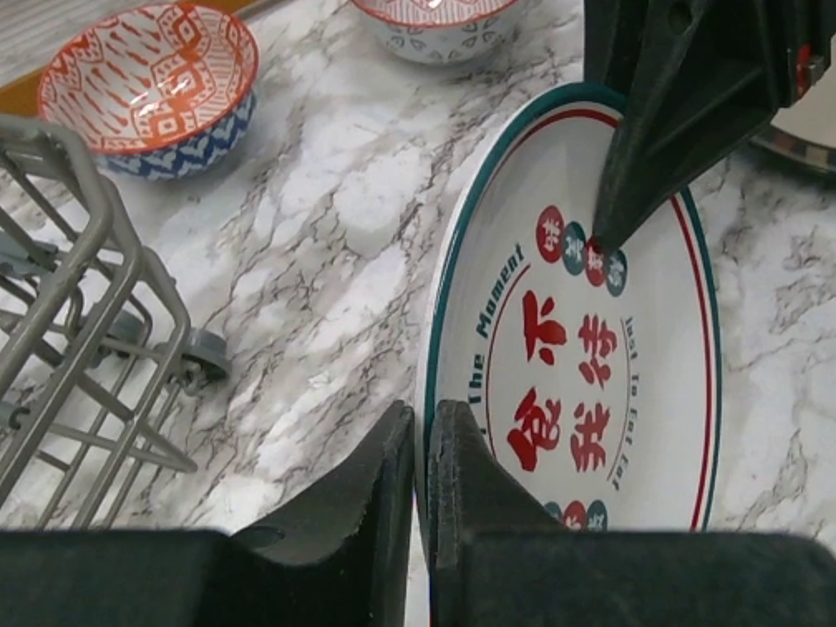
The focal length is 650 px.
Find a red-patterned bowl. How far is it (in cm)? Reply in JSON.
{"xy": [151, 85], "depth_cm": 39.5}
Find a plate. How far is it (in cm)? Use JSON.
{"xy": [579, 352], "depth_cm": 22.7}
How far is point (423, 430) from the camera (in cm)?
12.2
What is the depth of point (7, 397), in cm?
31.9
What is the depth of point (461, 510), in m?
0.084
